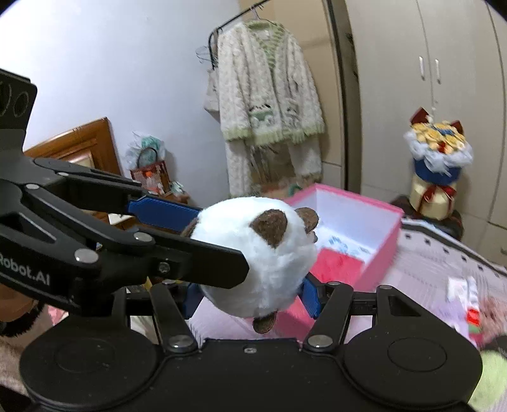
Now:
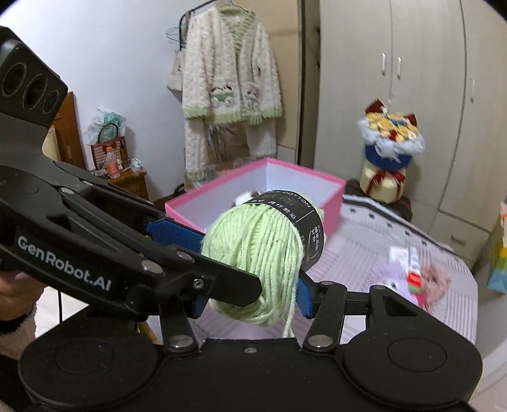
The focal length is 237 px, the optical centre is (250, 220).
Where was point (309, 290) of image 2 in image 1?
on the gripper
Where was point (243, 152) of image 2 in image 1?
[288, 172]
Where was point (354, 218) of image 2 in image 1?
[409, 245]
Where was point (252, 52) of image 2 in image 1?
[287, 67]
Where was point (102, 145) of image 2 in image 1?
[142, 170]
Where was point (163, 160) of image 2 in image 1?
[206, 182]
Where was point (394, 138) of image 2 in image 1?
[443, 150]
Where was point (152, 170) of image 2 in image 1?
[195, 194]
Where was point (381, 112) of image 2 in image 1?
[426, 121]
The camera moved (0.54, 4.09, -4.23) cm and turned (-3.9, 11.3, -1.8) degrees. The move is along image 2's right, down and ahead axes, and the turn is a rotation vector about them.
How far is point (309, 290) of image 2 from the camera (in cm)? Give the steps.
Match in image 1: it moves with the camera, so can't triangulate
Estimated depth ≈ 10.7 cm
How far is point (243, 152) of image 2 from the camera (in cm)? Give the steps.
Match in image 1: (288, 172)
Lens distortion: small
With the camera's turn undone = (288, 172) rotated by (3.9, -11.3, 1.8) degrees = (243, 156)
Shift in y = 156 - 152 = 4 px, too small to triangulate
Estimated depth ≈ 160.7 cm
